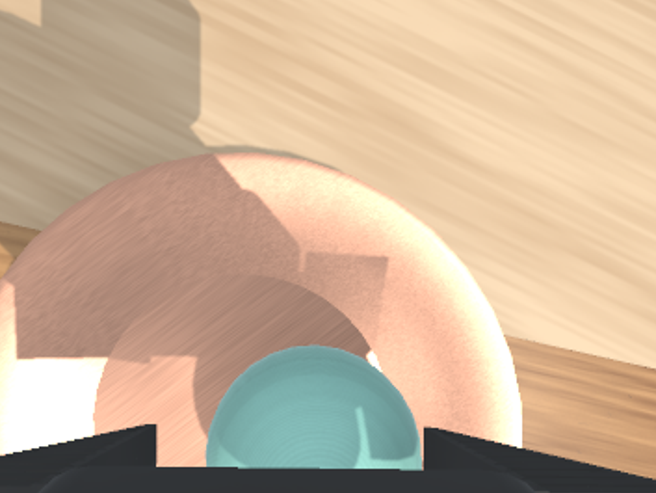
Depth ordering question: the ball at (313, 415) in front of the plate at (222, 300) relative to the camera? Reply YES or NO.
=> YES
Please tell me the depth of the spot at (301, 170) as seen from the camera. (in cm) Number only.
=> 18.5
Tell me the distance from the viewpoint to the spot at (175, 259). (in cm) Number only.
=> 19.2
